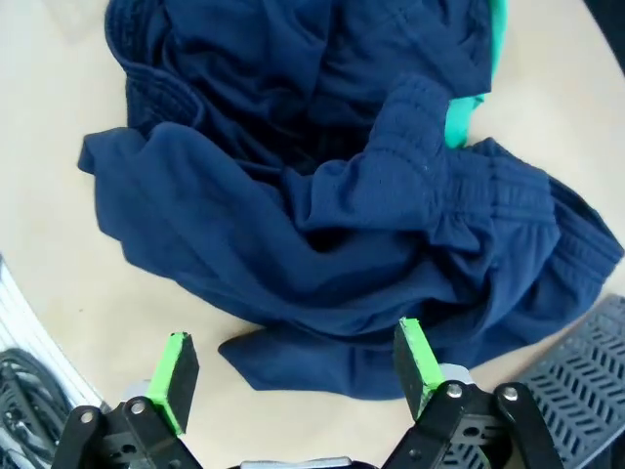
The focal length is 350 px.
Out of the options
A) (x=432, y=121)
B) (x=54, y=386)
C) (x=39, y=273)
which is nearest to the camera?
(x=432, y=121)

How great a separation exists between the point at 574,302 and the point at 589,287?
16mm

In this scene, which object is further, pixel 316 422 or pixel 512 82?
pixel 316 422

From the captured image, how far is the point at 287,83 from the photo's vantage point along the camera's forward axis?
172 mm

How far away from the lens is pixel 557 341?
0.267 m

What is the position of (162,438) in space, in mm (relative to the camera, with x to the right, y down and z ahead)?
(-40, 52, 80)

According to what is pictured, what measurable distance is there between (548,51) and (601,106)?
0.075 m

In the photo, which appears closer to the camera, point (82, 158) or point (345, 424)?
point (82, 158)

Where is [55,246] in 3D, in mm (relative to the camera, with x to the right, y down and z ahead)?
(-210, 2, 236)

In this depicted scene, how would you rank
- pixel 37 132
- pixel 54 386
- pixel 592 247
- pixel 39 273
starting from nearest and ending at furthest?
pixel 592 247 < pixel 37 132 < pixel 39 273 < pixel 54 386

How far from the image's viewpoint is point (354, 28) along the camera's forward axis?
0.501ft

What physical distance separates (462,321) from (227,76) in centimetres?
19.3

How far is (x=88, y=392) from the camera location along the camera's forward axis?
42.2 cm

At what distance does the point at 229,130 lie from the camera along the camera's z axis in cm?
17.9

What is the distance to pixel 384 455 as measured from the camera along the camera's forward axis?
0.284 m

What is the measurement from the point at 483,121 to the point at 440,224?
0.120 metres

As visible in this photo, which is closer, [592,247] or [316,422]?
[592,247]

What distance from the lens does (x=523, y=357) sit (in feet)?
0.882

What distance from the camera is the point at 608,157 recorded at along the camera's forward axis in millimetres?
237

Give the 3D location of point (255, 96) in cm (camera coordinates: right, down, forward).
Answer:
(-3.1, -7.9, 17.7)

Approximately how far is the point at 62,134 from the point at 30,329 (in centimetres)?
35.7

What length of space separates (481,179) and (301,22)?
0.122 metres

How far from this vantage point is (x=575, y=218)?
0.193m
